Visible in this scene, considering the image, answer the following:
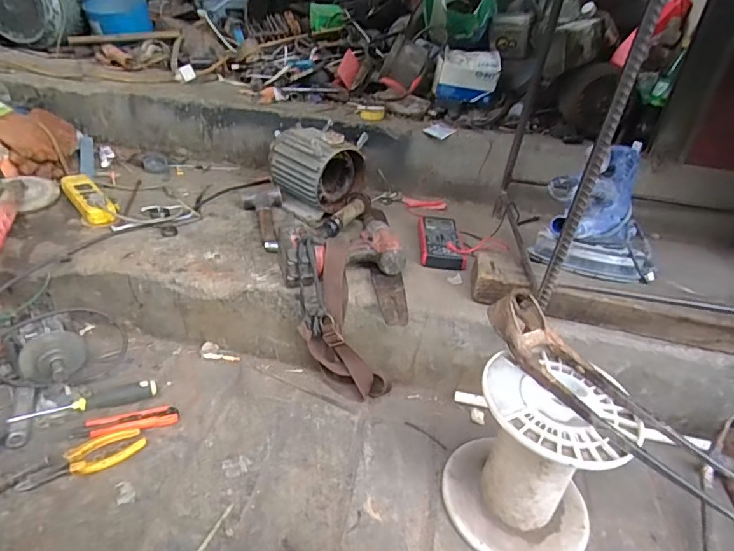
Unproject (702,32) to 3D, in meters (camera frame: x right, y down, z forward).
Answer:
(0.821, -0.596, 1.188)

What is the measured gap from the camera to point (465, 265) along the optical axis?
998 millimetres

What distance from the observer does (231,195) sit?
119.5 centimetres

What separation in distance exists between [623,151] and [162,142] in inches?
46.86

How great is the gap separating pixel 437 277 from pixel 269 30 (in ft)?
4.854

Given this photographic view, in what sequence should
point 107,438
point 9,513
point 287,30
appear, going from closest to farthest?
point 9,513
point 107,438
point 287,30

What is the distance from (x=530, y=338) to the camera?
2.276 feet

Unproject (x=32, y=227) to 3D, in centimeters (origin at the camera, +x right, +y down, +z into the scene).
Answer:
(-70.3, -10.1, 102.1)

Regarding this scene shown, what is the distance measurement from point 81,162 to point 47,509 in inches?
36.67

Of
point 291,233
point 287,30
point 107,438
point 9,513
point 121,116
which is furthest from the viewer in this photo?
point 287,30

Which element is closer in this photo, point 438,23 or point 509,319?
point 509,319

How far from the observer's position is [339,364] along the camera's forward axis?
0.927 m

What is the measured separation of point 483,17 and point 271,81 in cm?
66.2

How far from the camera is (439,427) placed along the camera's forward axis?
2.881ft

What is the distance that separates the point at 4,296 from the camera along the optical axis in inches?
38.82

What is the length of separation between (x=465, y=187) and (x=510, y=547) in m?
0.895

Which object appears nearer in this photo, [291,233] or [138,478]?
[138,478]

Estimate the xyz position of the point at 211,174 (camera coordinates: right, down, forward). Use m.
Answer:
(-0.430, -0.279, 1.342)

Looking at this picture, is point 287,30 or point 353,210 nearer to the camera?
point 353,210

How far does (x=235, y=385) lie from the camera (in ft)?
2.973

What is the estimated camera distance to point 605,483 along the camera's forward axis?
2.692 ft

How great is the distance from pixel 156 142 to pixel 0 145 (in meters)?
0.381

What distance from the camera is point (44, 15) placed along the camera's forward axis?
5.019ft
